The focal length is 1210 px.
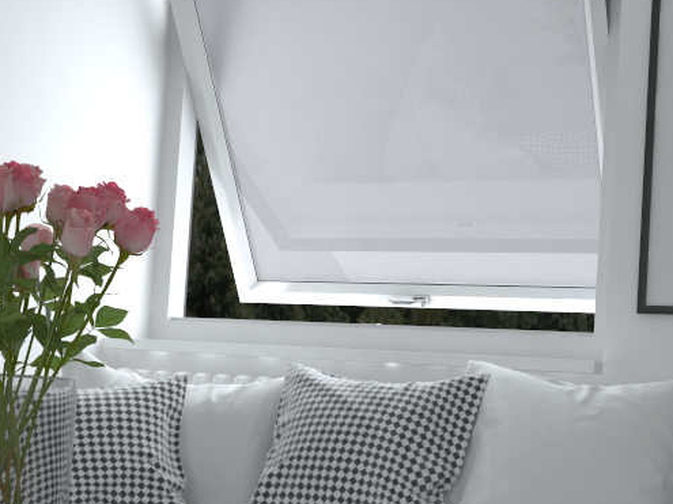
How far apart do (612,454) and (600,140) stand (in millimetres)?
1152

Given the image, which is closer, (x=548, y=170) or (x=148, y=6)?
(x=548, y=170)

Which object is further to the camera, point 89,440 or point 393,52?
point 393,52

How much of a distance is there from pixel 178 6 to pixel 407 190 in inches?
33.8

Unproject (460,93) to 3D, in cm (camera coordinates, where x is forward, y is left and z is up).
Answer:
(334, -34, 44)

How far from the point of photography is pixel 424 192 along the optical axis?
351 cm

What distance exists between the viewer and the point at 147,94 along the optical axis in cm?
361

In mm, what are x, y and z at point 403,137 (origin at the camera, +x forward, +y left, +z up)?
(3471, -192, 326)

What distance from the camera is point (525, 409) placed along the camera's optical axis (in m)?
2.44

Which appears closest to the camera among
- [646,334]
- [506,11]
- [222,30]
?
[646,334]

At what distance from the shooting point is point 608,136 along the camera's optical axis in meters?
3.03

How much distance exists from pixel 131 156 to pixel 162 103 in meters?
0.23

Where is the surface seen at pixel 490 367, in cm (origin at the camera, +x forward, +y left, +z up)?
(264, -34, -26)

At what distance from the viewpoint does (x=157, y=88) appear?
3657 mm

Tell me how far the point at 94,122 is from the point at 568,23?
1.32 metres

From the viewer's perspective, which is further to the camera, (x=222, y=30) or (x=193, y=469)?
(x=222, y=30)

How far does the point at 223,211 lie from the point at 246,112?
1.11 feet

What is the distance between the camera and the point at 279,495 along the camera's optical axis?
2.56 m

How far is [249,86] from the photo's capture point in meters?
3.63

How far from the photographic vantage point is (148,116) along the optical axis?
3.62 meters

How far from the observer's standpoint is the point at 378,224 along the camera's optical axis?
3626 mm

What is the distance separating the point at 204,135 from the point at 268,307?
4.71 m

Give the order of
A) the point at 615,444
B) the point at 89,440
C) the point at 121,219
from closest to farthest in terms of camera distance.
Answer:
the point at 121,219
the point at 615,444
the point at 89,440
